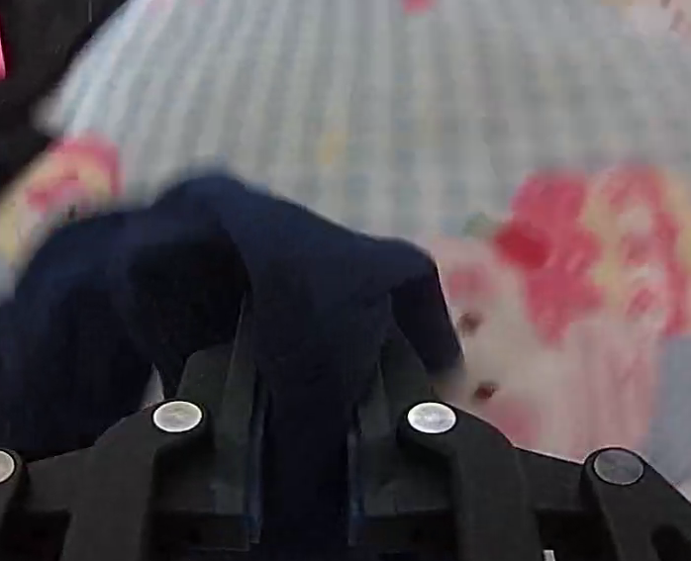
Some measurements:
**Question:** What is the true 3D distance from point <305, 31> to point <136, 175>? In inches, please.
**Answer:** 7 in.

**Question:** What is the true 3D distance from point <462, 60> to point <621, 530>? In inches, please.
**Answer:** 16 in.

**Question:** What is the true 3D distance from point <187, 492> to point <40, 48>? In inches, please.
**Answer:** 23 in.

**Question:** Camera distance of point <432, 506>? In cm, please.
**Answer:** 7 cm.

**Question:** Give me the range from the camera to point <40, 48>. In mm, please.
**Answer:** 507 mm.

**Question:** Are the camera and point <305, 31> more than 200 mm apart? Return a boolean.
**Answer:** True

